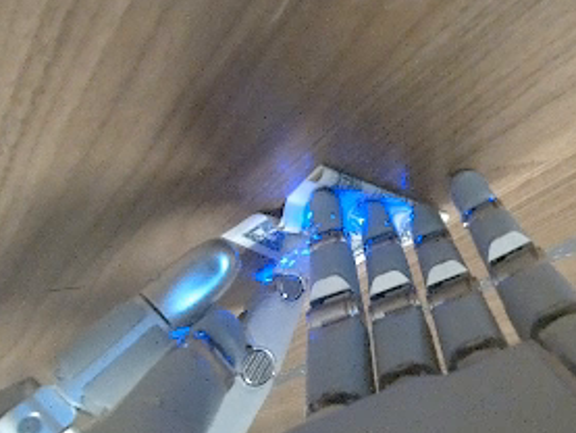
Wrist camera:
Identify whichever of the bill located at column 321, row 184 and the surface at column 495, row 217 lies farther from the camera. the bill located at column 321, row 184
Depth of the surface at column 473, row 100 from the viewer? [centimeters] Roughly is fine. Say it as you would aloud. twelve centimetres
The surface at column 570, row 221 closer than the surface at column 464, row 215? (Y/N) N
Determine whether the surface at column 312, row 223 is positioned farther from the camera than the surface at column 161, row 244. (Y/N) N
